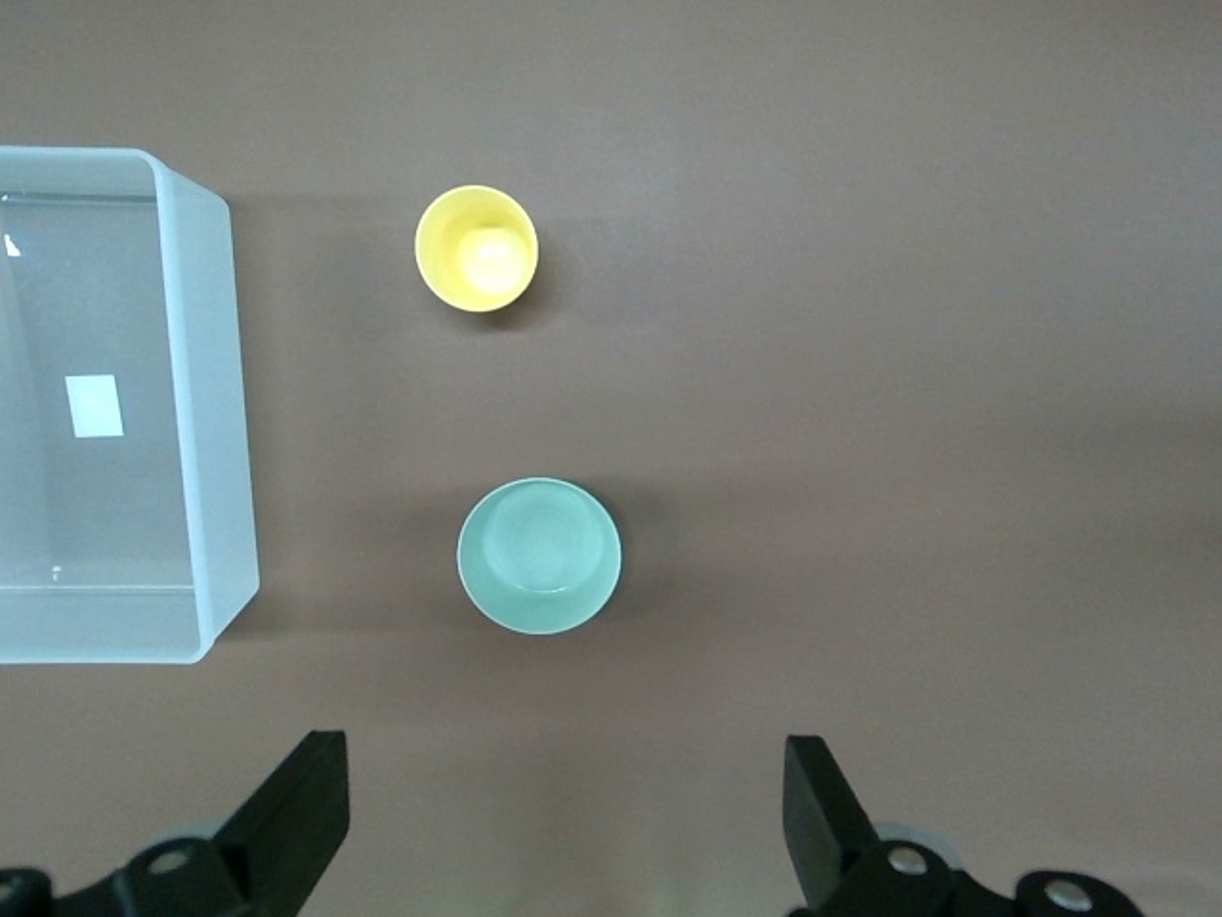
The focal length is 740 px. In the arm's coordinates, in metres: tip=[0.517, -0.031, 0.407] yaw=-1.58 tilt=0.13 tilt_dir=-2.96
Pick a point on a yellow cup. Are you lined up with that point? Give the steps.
Yellow cup: pixel (478, 243)
Spot straight below the gripper: (589, 430)
Gap right in the picture ~ -0.075 m
Gap up in the picture ~ 0.139 m
Picture right, in the arm's axes = (cos(yaw), sin(yaw)) = (cos(-1.58), sin(-1.58)) = (-0.009, -1.000)
Picture up, in the arm's axes = (-sin(yaw), cos(yaw)) = (1.000, -0.009)
Move = gap right * picture right + gap up * picture up = -0.075 * (-0.009, -1.000) + 0.139 * (1.000, -0.009) = (0.140, 0.074) m
New position = tip + move = (0.517, -0.031) + (0.140, 0.074) = (0.657, 0.043) m
Length of the move = sqrt(0.140**2 + 0.074**2) = 0.158 m
Lined up (within 0.02 m)? 0.158 >= 0.02, so no
